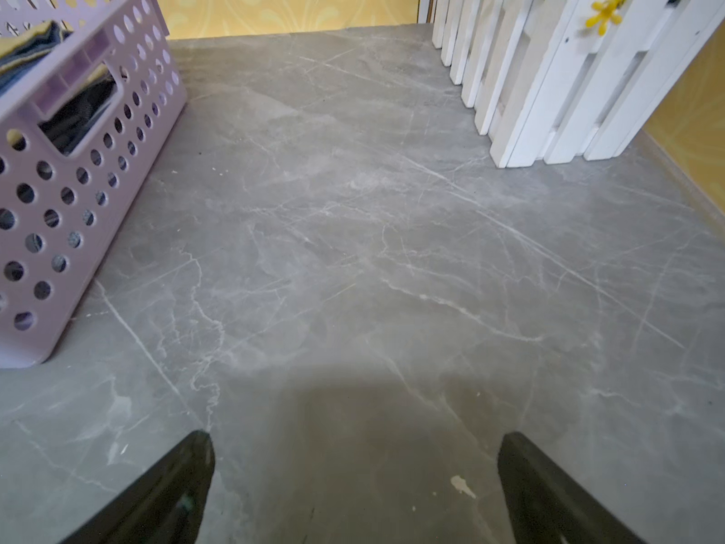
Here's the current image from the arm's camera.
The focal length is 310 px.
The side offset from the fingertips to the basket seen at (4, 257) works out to 143 mm left.
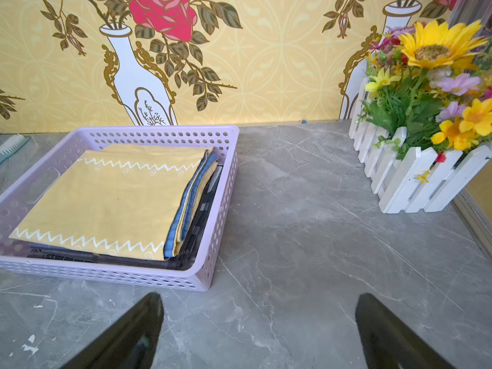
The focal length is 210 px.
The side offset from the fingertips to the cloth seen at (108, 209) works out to 222 mm left.
